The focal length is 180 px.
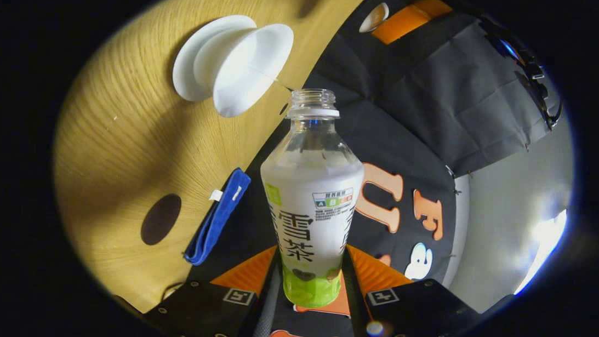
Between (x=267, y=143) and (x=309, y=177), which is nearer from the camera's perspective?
(x=309, y=177)

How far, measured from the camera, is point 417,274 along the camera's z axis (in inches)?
20.98

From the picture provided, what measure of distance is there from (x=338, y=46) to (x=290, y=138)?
2.935 feet

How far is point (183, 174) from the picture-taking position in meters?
0.207

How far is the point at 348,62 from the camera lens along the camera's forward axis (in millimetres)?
698

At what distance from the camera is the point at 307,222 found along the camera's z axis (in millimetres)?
78

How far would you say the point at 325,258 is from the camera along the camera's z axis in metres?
0.091

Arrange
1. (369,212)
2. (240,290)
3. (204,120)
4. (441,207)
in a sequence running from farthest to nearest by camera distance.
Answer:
(441,207) > (369,212) > (204,120) > (240,290)

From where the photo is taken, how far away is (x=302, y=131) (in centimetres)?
8.5

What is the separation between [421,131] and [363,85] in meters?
0.484

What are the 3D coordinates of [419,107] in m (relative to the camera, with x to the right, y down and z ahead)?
(0.660, -0.394, 0.760)

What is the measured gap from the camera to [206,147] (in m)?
0.237

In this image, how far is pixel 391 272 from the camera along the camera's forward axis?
0.079 m

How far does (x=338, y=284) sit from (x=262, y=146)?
58.6 centimetres

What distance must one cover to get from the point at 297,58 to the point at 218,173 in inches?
15.29

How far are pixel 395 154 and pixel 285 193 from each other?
0.881 meters

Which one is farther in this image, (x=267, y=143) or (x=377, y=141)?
(x=377, y=141)

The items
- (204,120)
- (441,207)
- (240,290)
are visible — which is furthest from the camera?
(441,207)

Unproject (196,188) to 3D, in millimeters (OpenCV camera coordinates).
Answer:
(-185, 40, 276)

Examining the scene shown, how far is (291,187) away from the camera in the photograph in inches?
2.83

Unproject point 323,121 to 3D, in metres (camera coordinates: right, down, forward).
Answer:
(0.011, -0.026, 0.084)

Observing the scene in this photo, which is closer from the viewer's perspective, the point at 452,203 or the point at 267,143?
the point at 267,143

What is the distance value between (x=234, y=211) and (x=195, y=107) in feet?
1.423
